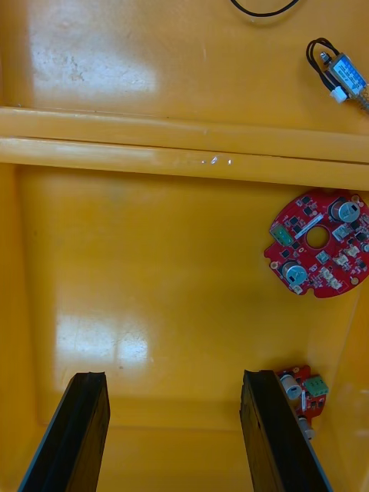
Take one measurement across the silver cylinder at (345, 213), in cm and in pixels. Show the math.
Physical size ≈ 1.6 cm
Edges: (345, 201), (345, 221)
Size in the image = 221 - 201 = 20 px
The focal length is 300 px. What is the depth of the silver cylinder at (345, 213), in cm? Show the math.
Depth = focal length × physical size / size in the image = 300 × 1.6 / 20 = 24.0 cm
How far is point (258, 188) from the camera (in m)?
0.245
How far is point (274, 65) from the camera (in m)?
0.219
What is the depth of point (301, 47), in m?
0.216
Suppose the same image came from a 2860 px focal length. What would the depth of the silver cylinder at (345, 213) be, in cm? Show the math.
Depth = focal length × physical size / size in the image = 2860 × 1.6 / 20 = 228.8 cm
